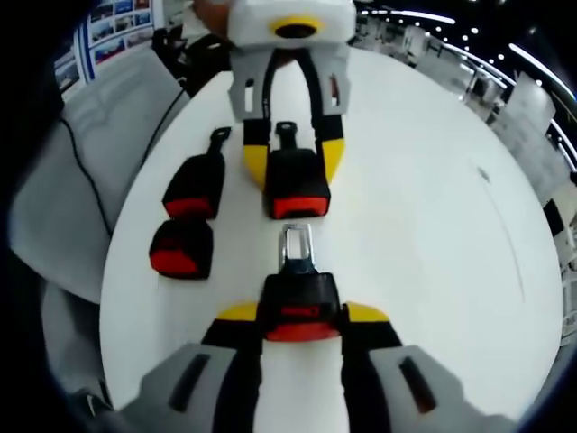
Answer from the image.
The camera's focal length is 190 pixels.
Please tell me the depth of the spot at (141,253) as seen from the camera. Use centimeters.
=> The distance from the camera to the spot at (141,253) is 14.8 cm.
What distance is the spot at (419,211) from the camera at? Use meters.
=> Measured from the camera, the spot at (419,211) is 0.185 m away.
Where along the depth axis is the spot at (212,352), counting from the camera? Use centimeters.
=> Measured from the camera, the spot at (212,352) is 5.5 cm away.
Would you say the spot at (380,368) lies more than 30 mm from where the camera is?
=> Yes.
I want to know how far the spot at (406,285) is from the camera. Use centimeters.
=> The z-distance from the camera to the spot at (406,285) is 14.3 cm.
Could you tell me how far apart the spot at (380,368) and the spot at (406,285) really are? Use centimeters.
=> The spot at (380,368) and the spot at (406,285) sit about 12.0 cm from each other.
